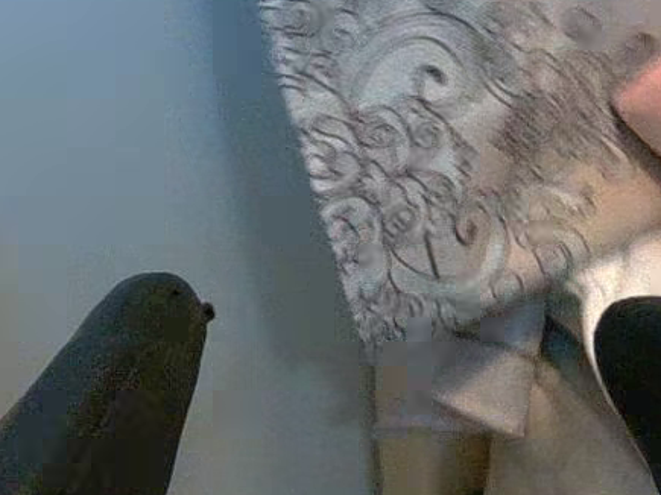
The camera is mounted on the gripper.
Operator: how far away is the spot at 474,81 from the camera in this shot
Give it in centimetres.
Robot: approx. 32.1 centimetres
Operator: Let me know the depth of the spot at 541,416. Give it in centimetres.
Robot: approx. 37.3 centimetres
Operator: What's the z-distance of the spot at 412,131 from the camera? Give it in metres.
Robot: approx. 0.319 metres
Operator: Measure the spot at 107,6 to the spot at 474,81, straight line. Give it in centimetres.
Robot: approx. 24.8 centimetres
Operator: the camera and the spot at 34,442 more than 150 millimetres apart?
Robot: no
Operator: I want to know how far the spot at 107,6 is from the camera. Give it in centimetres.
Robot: approx. 41.1 centimetres
